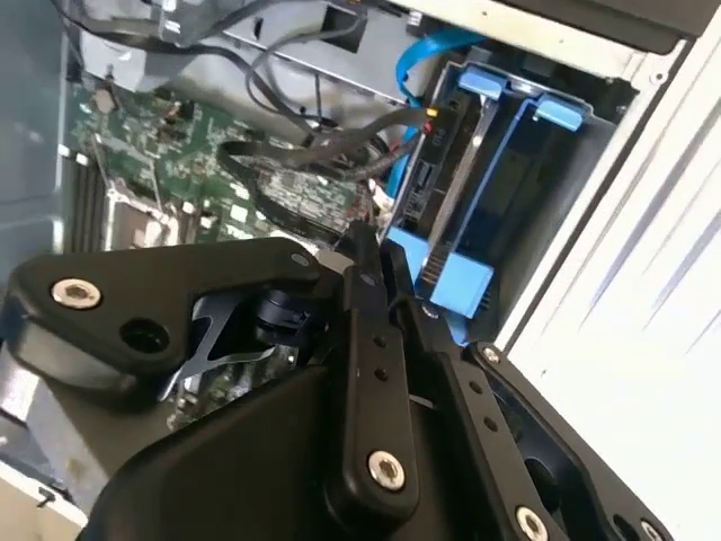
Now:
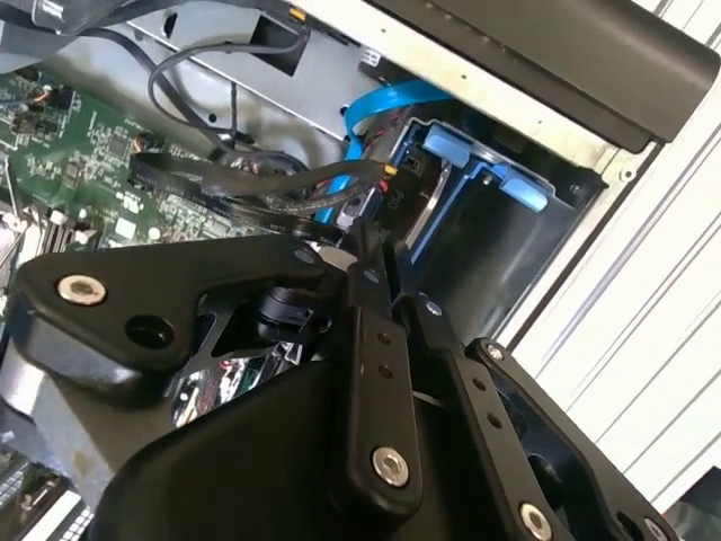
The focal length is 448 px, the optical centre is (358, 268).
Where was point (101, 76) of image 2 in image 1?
[215, 88]
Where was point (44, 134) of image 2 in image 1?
[177, 142]
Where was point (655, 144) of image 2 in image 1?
[685, 42]
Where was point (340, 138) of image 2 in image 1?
[404, 102]
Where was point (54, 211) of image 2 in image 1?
[186, 202]
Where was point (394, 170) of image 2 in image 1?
[436, 112]
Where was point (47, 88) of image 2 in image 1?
[178, 104]
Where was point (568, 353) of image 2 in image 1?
[673, 310]
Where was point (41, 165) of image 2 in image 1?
[175, 167]
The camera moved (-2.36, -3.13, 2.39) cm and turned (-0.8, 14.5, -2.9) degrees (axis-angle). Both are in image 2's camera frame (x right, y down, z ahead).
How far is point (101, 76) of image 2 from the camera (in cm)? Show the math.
Same point in image 1: (215, 88)
Lens distortion: small
Corrected for the turn = (215, 88) rotated by (0.8, -14.5, 2.9) degrees = (86, 47)
Parallax in y = 47 − 76 = -29 px
Pixels from centre = 47 − 268 = -221 px
Depth = (focal length × move down − pixels from centre × move ahead) ÷ parallax = (448 × (-3.13) − (-221) × 2.39) ÷ (-29) = (-1402.24 − (-528.19)) ÷ (-29) = -874.05 ÷ (-29) = 30.1 cm
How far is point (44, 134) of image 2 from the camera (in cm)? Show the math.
Same point in image 1: (177, 142)
Lens distortion: small
Corrected for the turn = (177, 142) rotated by (0.8, -14.5, 2.9) degrees = (34, 102)
Parallax in y = 102 − 134 = -32 px
Pixels from centre = 102 − 268 = -166 px
Depth = (focal length × move down − pixels from centre × move ahead) ÷ parallax = (448 × (-3.13) − (-166) × 2.39) ÷ (-32) = (-1402.24 − (-396.74)) ÷ (-32) = -1005.5 ÷ (-32) = 31.4 cm
